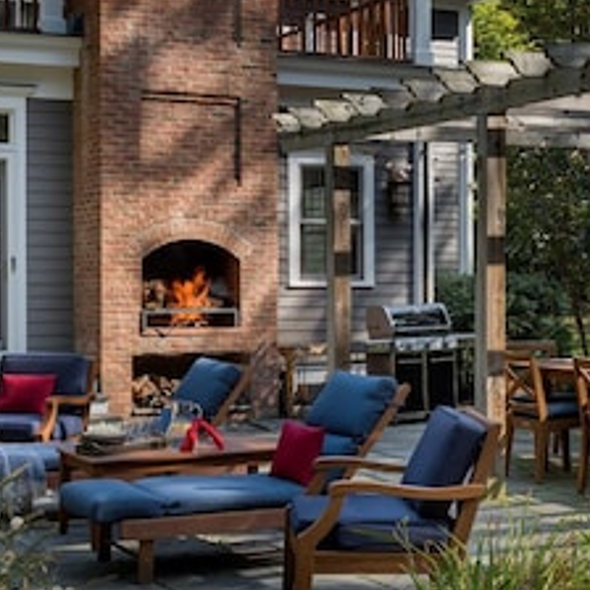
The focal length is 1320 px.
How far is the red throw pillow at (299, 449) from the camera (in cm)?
666.2
